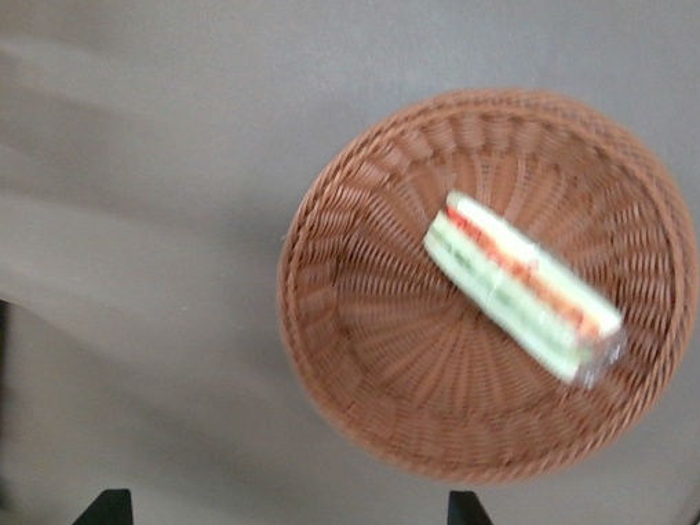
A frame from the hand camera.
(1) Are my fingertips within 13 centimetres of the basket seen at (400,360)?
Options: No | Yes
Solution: No
